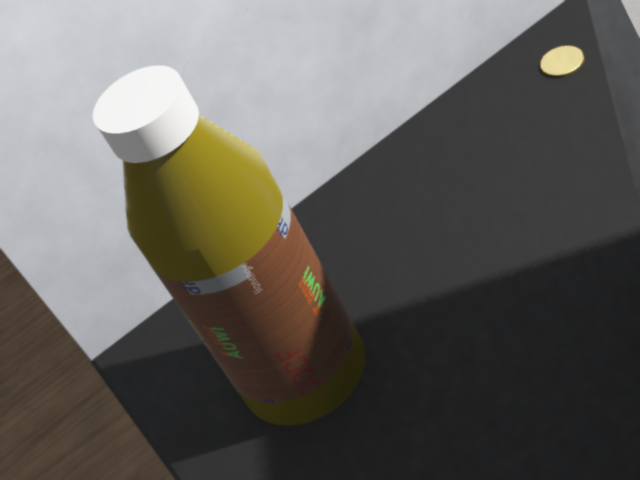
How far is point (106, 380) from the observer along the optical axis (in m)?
0.51

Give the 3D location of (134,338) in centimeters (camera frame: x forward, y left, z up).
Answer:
(52.0, 7.9, -4.2)

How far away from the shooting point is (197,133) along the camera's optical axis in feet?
1.25

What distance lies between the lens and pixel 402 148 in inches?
21.25

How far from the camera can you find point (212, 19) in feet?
2.77

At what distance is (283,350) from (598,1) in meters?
0.17

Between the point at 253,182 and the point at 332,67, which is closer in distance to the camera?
the point at 253,182

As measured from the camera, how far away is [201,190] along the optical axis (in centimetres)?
38.3

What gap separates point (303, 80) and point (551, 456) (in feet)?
1.79

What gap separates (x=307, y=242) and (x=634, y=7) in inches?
6.85

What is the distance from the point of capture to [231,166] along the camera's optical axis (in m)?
0.39

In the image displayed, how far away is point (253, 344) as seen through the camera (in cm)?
42.2

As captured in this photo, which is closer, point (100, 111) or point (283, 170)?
point (100, 111)

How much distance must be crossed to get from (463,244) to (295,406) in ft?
0.32

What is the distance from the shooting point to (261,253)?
400mm

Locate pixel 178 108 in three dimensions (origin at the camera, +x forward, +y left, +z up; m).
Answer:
(0.371, 0.043, 0.040)

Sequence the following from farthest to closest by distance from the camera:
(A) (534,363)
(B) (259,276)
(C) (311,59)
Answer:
(C) (311,59) → (A) (534,363) → (B) (259,276)
